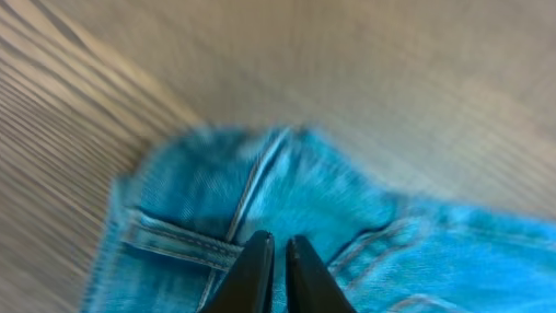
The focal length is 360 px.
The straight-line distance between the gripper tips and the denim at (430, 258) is 0.14 m.
